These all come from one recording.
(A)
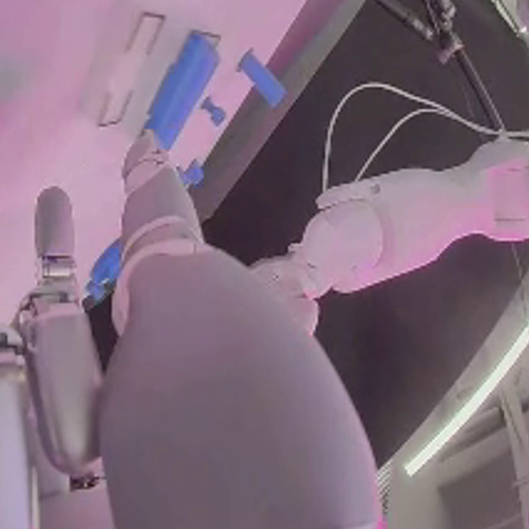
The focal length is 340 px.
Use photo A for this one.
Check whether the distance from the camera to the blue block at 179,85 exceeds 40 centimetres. no
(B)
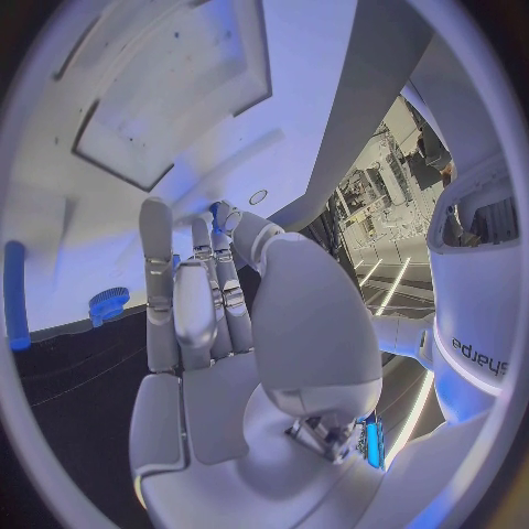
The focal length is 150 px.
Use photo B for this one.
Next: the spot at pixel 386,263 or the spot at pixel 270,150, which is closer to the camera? the spot at pixel 270,150
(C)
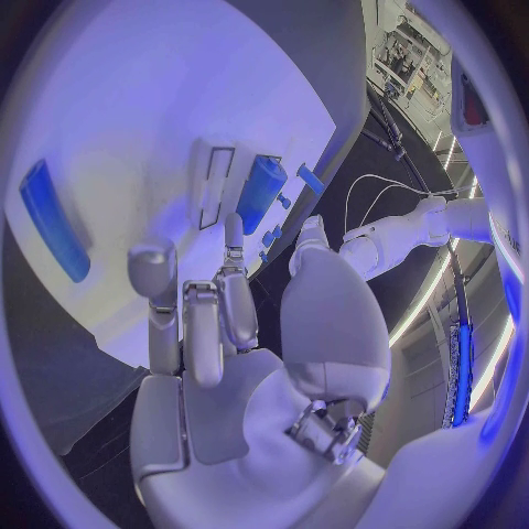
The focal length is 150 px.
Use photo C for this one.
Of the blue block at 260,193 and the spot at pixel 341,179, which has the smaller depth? the blue block at 260,193
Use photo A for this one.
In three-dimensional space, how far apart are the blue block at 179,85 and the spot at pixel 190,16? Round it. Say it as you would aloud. four centimetres
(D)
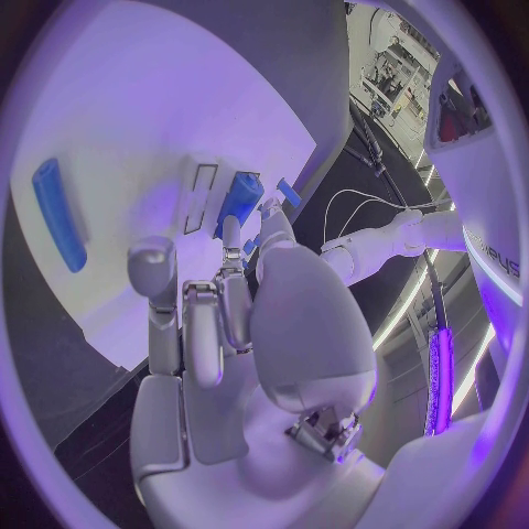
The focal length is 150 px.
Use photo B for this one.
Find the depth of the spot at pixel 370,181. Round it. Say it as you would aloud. two hundred thirty-two centimetres
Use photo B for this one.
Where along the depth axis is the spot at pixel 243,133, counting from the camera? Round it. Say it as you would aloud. eight centimetres
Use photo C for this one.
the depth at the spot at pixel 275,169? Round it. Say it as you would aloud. eleven centimetres
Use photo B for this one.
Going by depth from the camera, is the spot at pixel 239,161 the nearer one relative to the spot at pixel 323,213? yes
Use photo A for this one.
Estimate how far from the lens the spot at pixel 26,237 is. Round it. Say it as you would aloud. seventeen centimetres
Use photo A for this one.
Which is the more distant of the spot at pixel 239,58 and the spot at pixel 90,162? the spot at pixel 239,58
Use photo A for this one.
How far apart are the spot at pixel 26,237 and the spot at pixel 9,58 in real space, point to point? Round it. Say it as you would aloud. twelve centimetres
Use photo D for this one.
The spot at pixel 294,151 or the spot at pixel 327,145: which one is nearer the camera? the spot at pixel 294,151
